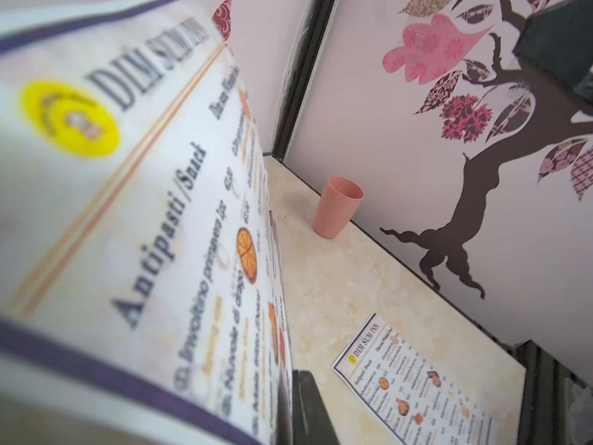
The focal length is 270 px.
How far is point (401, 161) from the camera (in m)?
0.617
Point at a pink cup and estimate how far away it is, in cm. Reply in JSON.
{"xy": [331, 212], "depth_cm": 52.8}
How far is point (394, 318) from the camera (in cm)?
47.0
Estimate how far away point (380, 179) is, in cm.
66.1
